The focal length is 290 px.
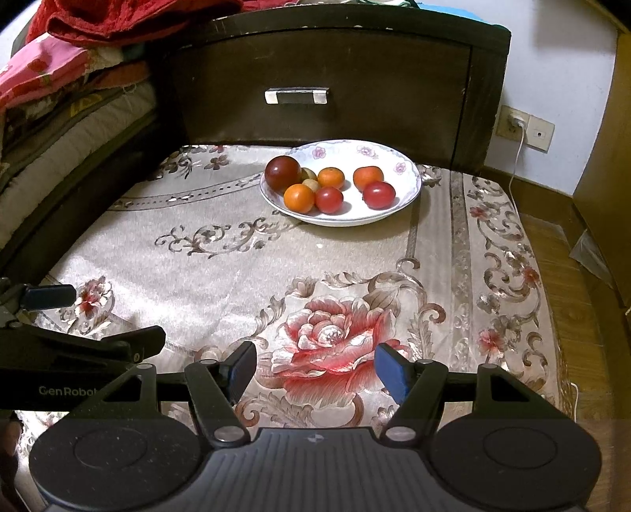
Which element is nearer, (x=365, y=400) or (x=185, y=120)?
(x=365, y=400)

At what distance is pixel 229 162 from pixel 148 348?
1.122 ft

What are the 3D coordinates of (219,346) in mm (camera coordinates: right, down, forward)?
(-76, 54, 216)

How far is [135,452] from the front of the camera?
0.043 m

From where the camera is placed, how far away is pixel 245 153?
0.416 metres

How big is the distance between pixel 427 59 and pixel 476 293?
0.916 feet

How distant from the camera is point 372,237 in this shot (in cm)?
28.5

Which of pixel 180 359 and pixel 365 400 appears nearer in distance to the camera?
pixel 365 400

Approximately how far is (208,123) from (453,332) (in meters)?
0.468

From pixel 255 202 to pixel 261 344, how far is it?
18.9cm

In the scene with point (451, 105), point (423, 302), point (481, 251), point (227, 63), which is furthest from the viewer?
point (227, 63)

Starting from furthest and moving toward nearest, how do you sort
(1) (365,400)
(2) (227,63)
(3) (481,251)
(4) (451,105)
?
1. (2) (227,63)
2. (4) (451,105)
3. (3) (481,251)
4. (1) (365,400)

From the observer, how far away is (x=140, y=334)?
0.141 m

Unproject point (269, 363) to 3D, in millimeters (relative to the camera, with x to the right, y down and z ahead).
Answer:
(-35, 63, 205)

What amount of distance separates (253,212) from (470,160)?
11.83 inches

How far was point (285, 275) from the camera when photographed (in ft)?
0.853

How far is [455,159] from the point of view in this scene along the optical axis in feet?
1.153

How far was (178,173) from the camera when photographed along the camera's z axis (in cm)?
40.5

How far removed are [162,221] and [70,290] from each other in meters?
0.173

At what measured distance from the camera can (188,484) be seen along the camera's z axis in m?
0.039

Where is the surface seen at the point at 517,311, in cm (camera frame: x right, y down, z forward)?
(17.4, 3.0, 21.1)

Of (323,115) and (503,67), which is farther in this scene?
(323,115)

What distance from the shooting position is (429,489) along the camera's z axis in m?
0.039
